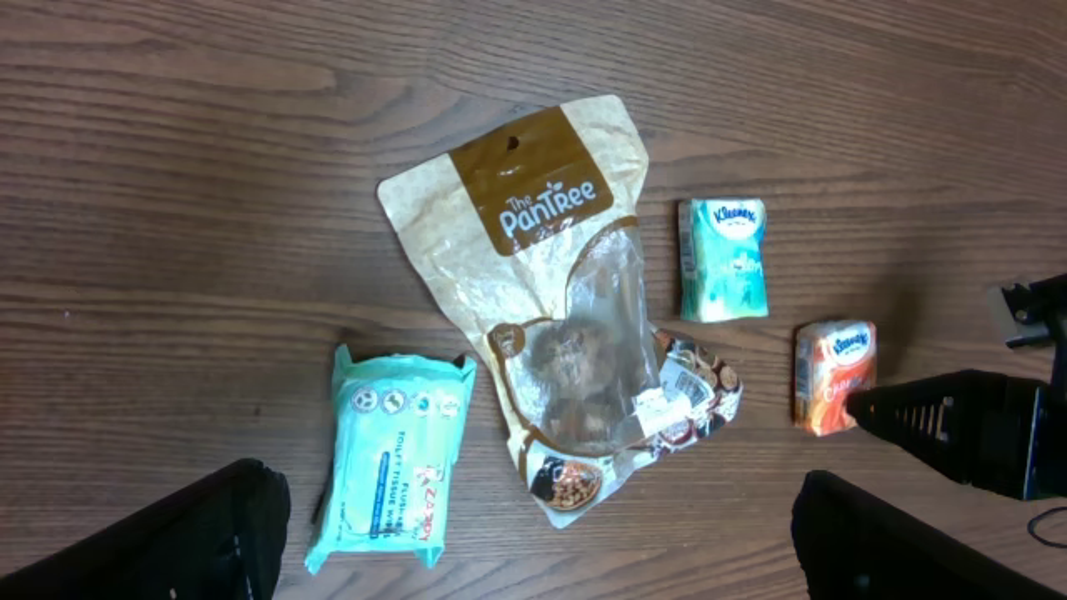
(1) Can I get the width of the teal wipes pack at 721,224?
[A] 2cm
[B] 5cm
Solution: B
(2) What size is the teal wipes pack at 721,224 along its longest edge?
[A] 7cm
[B] 15cm
Solution: A
